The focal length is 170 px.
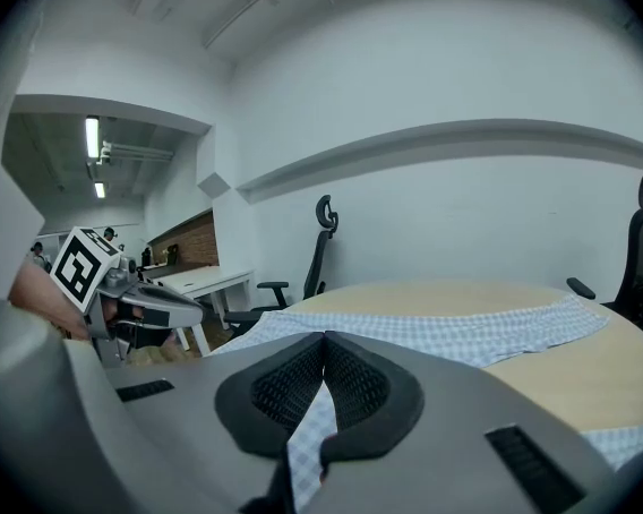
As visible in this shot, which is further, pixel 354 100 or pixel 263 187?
pixel 263 187

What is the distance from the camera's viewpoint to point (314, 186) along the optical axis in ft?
3.869

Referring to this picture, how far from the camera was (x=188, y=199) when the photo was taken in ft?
6.633

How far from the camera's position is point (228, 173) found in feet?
4.363

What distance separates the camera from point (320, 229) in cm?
121.5

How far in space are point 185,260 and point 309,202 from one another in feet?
9.440

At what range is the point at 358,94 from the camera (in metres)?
0.771

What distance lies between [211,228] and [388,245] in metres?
2.161

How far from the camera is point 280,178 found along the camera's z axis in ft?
4.282

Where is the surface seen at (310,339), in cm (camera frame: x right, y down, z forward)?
(-0.7, 5.1, 10.2)

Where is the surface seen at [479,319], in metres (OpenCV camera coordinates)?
(0.371, 0.155, 0.310)

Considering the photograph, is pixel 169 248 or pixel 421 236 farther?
pixel 169 248

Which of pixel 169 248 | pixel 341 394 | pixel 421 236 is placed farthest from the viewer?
pixel 169 248

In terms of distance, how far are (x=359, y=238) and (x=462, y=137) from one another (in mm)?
880

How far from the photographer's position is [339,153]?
98.9 centimetres

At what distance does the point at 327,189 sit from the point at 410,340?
1.050m

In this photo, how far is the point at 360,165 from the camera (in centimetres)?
99.3

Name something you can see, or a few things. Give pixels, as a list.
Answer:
- cloth (306, 437)
